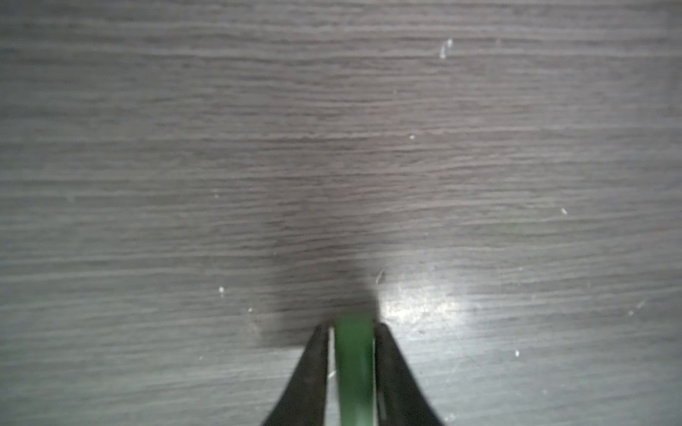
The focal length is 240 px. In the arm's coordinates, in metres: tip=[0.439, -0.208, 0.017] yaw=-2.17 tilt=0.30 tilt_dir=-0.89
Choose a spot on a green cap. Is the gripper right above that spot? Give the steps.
Green cap: at (354, 368)
Where the gripper would land: (347, 341)
Gap right in the picture ≈ 0.001 m
Gap up in the picture ≈ -0.002 m
Picture right, in the arm's axes = (cos(yaw), sin(yaw)) = (cos(-2.17), sin(-2.17)) = (-0.564, -0.826)
Picture up, in the arm's axes = (-sin(yaw), cos(yaw)) = (0.826, -0.564)
Move = gap right * picture right + gap up * picture up = 0.001 * (-0.564, -0.826) + (-0.002) * (0.826, -0.564) = (-0.002, 0.000) m
New position = tip + move = (0.439, -0.208) + (-0.002, 0.000) = (0.437, -0.208) m
Distance to move = sqrt((-0.002)^2 + 0.000^2) = 0.002 m
Lined up (within 0.02 m)? 0.002 < 0.02, so yes
